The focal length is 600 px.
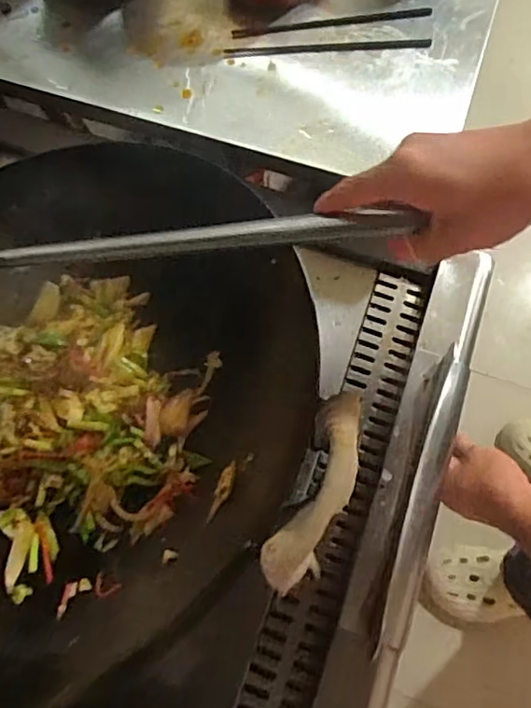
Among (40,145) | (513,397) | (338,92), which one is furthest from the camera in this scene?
(513,397)

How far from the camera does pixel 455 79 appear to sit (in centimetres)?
61.8

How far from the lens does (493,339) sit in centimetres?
133.0

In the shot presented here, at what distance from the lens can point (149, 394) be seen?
0.616 m

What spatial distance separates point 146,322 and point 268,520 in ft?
0.864

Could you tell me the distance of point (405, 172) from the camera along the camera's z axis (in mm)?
331

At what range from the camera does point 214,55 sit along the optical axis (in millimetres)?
640

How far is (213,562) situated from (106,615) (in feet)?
0.295

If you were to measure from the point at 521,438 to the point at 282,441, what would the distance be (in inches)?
36.65

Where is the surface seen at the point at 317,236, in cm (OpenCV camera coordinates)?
(3.6, -8.0, 40.0)

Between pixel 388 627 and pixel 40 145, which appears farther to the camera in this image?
pixel 40 145

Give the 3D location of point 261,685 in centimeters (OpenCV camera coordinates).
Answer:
(0.2, 27.7, 60.1)

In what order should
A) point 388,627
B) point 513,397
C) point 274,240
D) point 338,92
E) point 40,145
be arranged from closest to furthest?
point 274,240, point 388,627, point 338,92, point 40,145, point 513,397

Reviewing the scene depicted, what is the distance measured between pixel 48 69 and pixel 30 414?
0.380 meters

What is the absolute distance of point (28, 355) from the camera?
25.23 inches

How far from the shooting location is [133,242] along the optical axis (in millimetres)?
448

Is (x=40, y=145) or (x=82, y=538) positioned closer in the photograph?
(x=82, y=538)

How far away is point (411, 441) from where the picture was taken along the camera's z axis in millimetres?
595

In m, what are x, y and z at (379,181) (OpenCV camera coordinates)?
(0.068, -0.104, 0.346)

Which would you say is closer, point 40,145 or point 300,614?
point 300,614

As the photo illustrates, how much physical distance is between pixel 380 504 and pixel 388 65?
0.459 meters

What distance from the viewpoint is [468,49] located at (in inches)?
24.27

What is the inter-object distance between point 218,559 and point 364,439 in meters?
0.210
